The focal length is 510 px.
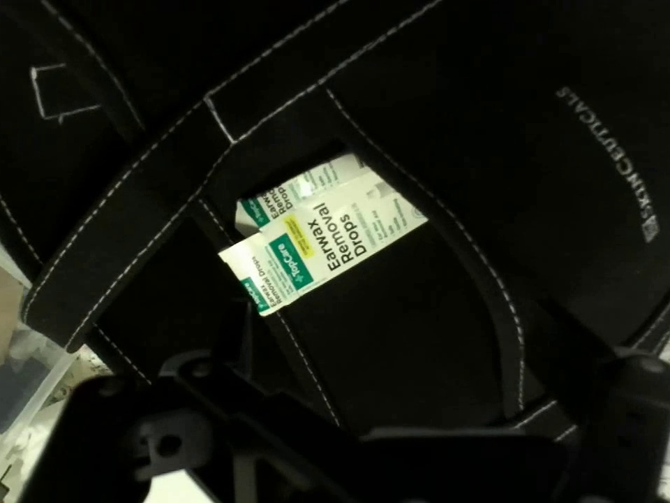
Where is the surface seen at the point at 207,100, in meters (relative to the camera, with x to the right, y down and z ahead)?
(-0.053, -0.062, 0.208)

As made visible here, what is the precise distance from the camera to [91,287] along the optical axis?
21.8 cm

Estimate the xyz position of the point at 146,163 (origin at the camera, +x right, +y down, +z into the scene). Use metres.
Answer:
(-0.076, -0.036, 0.201)

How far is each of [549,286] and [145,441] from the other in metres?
0.191

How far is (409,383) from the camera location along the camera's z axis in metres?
0.276

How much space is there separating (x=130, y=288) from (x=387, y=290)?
0.128m

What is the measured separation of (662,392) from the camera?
0.110m

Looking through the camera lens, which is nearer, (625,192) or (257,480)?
(257,480)

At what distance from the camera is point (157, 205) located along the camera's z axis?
210 millimetres

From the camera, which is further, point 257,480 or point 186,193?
point 186,193

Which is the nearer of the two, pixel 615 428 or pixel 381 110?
pixel 615 428

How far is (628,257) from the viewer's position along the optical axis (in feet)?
0.797

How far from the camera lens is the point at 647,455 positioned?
0.086m

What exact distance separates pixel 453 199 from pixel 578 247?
59mm

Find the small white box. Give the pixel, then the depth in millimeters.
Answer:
(333,237), 251 millimeters

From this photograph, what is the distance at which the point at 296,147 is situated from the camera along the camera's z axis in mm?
238

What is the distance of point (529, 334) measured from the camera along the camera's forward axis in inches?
6.41

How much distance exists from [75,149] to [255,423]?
0.602 feet
